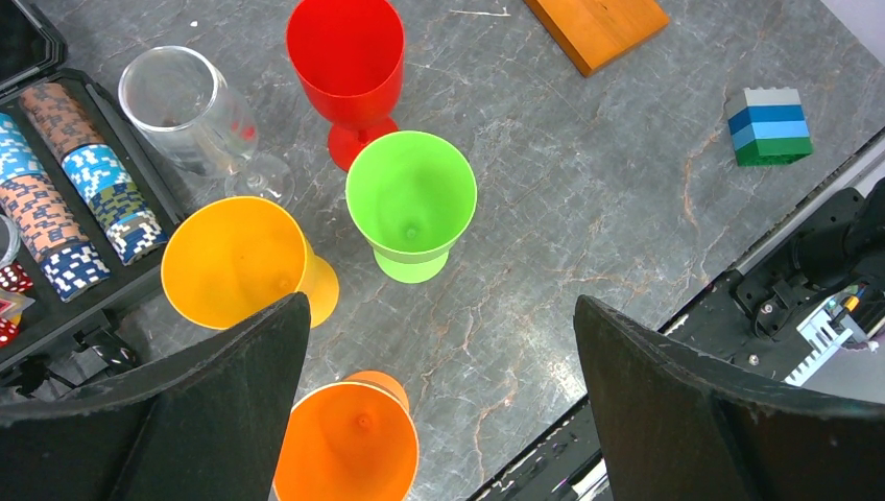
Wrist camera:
In this image, the case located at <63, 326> sits on the gripper's left.
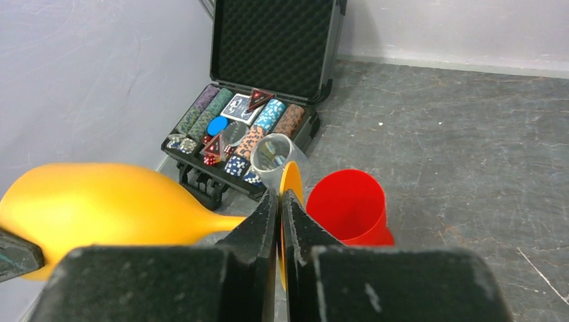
In this image, the red cup sits on the gripper's right.
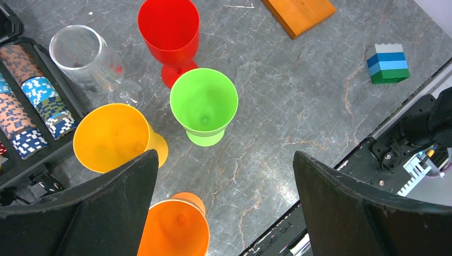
In this image, the green cup located at <203, 96> sits on the gripper's left.
